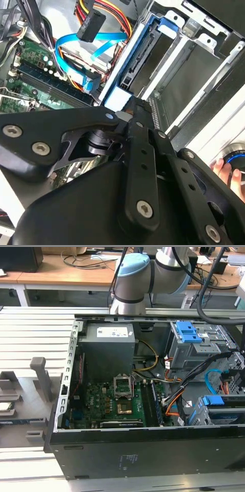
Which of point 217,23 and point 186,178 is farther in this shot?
point 217,23

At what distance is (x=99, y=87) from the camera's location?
29.3 centimetres

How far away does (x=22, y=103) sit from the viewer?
0.370 m

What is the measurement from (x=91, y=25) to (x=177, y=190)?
0.132 meters

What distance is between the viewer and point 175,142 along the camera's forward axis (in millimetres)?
214

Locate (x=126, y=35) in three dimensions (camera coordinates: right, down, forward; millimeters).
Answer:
(4, -101, 235)

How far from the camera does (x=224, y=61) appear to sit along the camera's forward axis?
17.5cm

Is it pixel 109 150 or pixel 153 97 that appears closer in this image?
pixel 109 150

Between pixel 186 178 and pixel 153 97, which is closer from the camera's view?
pixel 186 178

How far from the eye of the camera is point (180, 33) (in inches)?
6.87

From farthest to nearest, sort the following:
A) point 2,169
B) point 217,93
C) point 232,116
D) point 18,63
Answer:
point 232,116, point 18,63, point 217,93, point 2,169

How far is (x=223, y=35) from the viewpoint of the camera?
16.7 cm

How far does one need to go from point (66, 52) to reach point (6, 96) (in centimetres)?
12.7

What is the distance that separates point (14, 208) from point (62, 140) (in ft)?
0.102

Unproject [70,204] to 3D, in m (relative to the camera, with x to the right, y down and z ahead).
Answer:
(-0.016, 0.025, 0.061)

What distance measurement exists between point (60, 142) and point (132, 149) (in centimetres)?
3.1

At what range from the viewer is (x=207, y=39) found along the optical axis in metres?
0.174

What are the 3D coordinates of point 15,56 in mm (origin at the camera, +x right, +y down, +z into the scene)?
(-176, -109, 332)

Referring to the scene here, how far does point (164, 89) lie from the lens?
1.169 feet

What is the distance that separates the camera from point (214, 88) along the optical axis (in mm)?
183

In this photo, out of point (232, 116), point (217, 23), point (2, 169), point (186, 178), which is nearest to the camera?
point (2, 169)

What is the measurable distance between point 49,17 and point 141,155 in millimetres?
315

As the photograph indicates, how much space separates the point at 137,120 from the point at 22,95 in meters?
0.297
